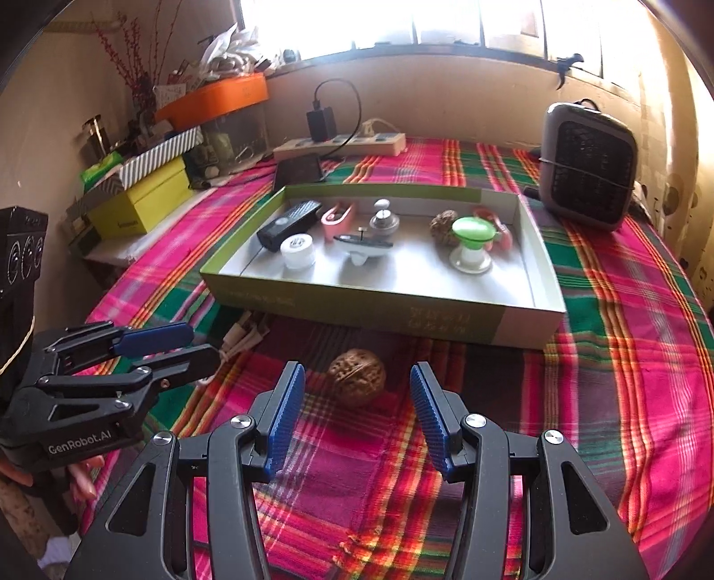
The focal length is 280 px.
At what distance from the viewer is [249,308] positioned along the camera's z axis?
19.2cm

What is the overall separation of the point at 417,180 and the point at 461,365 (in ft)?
0.854

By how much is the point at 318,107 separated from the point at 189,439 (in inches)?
21.40

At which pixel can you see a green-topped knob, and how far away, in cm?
(473,237), 17.5 cm

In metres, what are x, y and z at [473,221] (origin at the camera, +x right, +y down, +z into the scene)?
(0.089, -0.059, 0.187)

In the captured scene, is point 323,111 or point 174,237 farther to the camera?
point 323,111

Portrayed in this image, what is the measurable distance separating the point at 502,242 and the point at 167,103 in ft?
2.335

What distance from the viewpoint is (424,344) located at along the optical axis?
0.159 meters

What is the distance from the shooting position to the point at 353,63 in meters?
0.436

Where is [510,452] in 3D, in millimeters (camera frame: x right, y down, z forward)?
(47, 47, 65)

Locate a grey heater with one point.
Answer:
(587, 165)

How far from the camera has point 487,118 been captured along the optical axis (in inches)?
17.06

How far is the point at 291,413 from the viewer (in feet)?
0.305

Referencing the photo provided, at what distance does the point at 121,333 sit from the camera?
0.429 feet

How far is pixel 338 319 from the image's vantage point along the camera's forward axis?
170mm

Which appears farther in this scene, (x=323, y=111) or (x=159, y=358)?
(x=323, y=111)

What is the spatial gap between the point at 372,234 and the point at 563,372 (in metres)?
0.191

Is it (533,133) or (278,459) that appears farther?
(533,133)

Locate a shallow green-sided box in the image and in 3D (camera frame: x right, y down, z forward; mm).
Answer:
(446, 319), at (50, 11, 143)

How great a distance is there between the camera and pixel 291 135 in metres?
0.596

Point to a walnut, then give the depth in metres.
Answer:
[357,376], 0.127 metres
